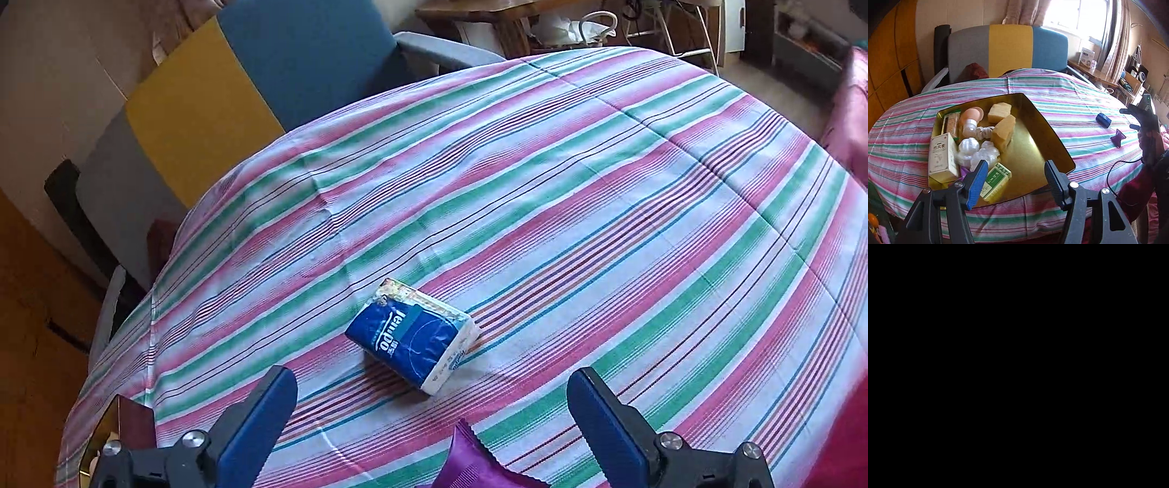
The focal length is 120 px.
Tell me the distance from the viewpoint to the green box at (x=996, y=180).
18.8 centimeters, roughly.
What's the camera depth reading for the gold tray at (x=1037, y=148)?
Maybe 28.1 centimeters.
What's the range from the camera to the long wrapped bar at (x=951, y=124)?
About 28.0 centimeters from the camera.
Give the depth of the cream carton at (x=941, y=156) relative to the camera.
Estimated at 19.0 centimeters.
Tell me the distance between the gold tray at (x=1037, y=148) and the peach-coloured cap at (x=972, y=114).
18.7 centimeters
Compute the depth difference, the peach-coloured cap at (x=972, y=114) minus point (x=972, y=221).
The peach-coloured cap at (x=972, y=114) is farther by 13.0 centimeters.
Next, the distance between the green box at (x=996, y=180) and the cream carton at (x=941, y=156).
I get 11.7 centimeters.
